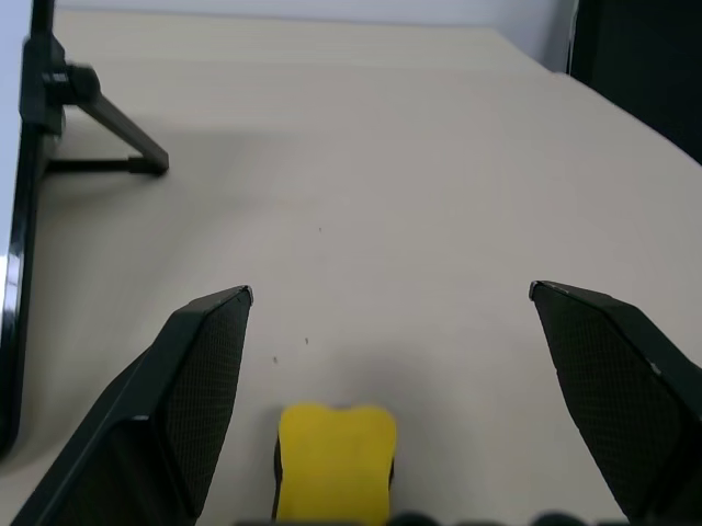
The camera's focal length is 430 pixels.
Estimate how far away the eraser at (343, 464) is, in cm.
12.0
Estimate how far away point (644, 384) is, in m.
0.066
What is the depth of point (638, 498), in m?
0.067
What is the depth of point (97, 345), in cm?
15.1
